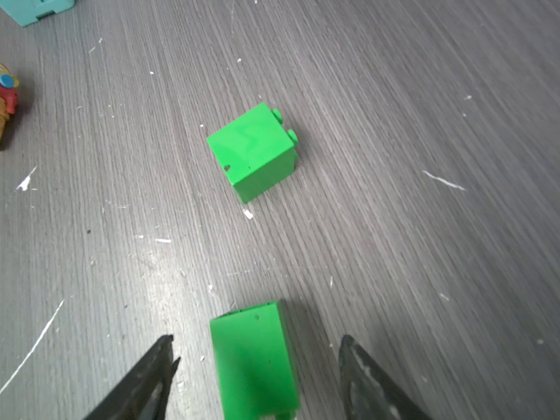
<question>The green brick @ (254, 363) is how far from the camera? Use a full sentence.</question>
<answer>The z-distance from the camera to the green brick @ (254, 363) is 9.8 centimeters.</answer>
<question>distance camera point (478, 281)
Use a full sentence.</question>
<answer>Point (478, 281) is at a depth of 13.1 centimeters.</answer>
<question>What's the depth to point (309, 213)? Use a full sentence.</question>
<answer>The camera sees point (309, 213) at a depth of 14.5 centimeters.</answer>
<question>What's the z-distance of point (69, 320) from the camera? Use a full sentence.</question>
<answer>Point (69, 320) has a depth from the camera of 13.7 centimeters.</answer>
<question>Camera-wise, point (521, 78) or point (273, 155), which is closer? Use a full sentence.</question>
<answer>Between point (273, 155) and point (521, 78), the nearer to the camera turns out to be point (273, 155).</answer>
